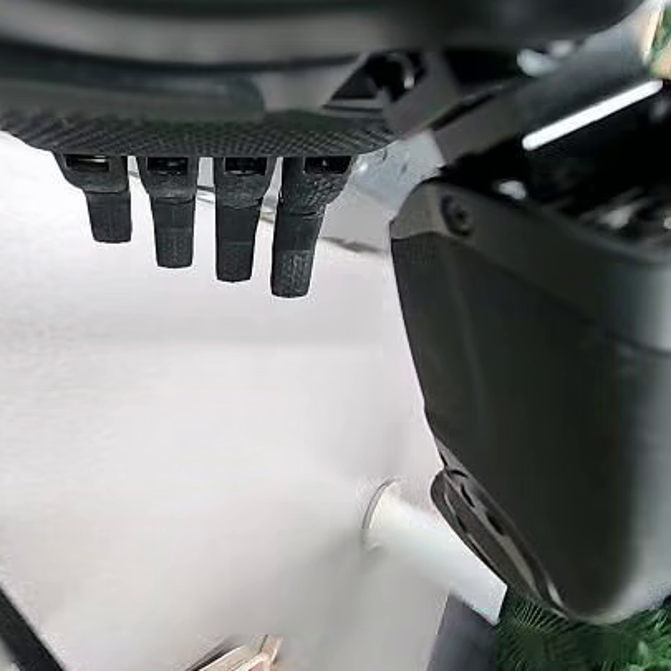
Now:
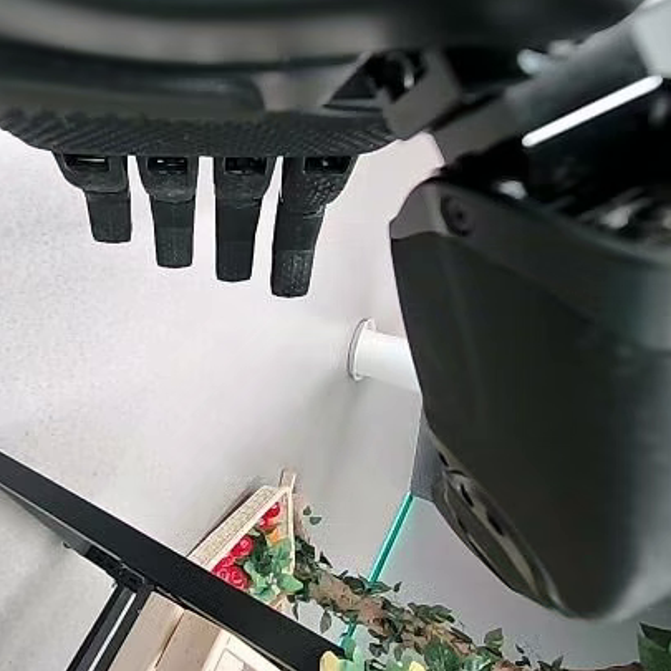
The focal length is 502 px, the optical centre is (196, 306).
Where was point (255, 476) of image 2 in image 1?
[231, 636]
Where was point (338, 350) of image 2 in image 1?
[352, 511]
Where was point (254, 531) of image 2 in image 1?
out of view
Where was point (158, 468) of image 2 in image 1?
[126, 597]
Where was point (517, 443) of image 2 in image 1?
on the gripper
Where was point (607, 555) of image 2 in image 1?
on the gripper
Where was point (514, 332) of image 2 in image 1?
on the gripper
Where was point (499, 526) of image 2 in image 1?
on the gripper
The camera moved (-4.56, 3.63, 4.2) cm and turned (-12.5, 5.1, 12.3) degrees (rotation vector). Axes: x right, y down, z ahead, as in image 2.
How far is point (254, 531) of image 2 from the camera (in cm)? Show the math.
In image 1: out of view, so can't triangulate
Depth ≈ 122.1 cm
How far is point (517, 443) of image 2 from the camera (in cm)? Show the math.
In image 1: it moves with the camera, so can't triangulate
Depth ≈ 6.5 cm
